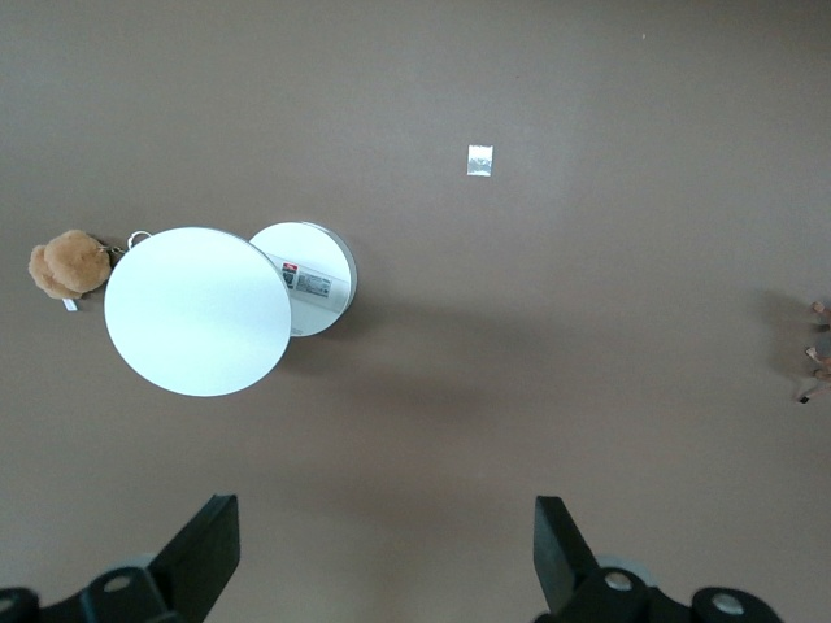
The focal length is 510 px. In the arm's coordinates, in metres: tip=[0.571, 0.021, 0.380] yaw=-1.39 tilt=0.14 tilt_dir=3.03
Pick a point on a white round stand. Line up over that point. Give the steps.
White round stand: pixel (196, 310)
Going straight down, the gripper lands at: (424, 294)
Offset right in the image ≈ -0.143 m
Offset up in the image ≈ 0.030 m (measured in the arm's xy plane; from this camera angle, the point appears below the landing spot)
Image right, in the arm's axes = (cos(yaw), sin(yaw)) = (cos(-1.39), sin(-1.39)) = (0.180, -0.984)
Image up, in the arm's axes = (-sin(yaw), cos(yaw)) = (0.984, 0.180)
Move = offset right · image right + offset up · image up = -0.143 · (0.180, -0.984) + 0.030 · (0.984, 0.180) = (0.004, 0.146) m
New position = tip + move = (0.571, 0.021) + (0.004, 0.146) = (0.575, 0.167) m
Distance to move = √(0.004² + 0.146²) = 0.146 m
Lined up already (within 0.02 m)? 0.146 ≥ 0.02, so no
